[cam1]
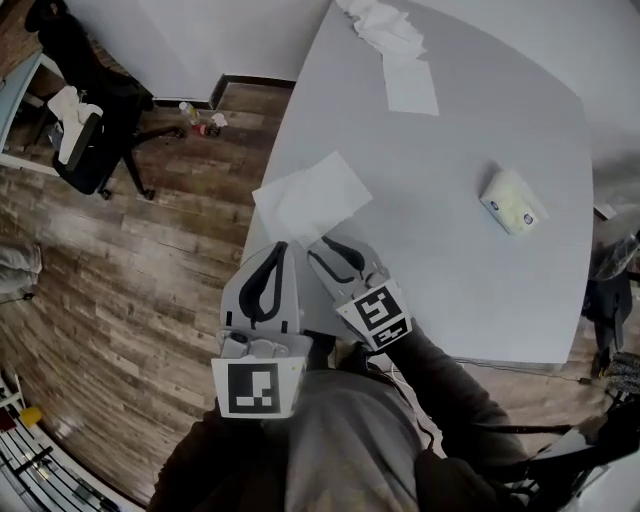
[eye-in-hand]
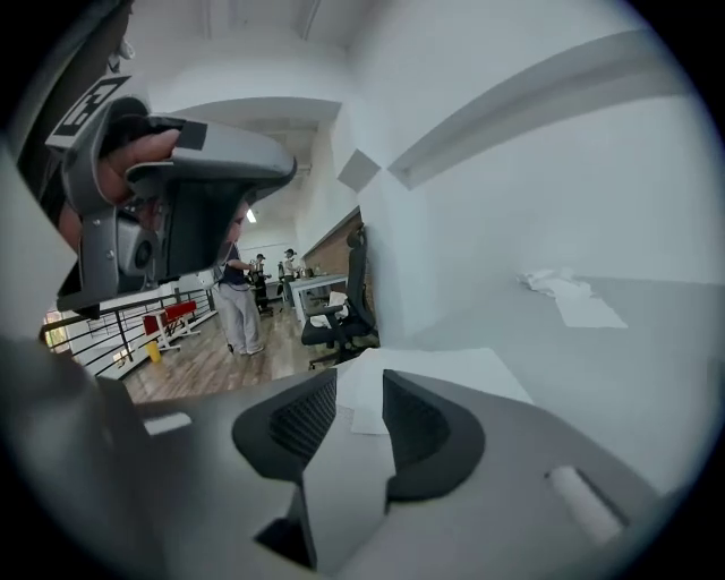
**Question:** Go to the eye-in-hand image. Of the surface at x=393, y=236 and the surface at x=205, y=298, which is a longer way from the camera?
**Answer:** the surface at x=205, y=298

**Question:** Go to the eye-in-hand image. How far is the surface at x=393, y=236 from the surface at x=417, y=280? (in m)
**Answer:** 0.34 m

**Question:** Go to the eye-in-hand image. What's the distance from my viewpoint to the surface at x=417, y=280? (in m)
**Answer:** 1.13 m

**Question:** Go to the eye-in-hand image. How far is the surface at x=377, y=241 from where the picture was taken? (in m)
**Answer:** 1.23 m

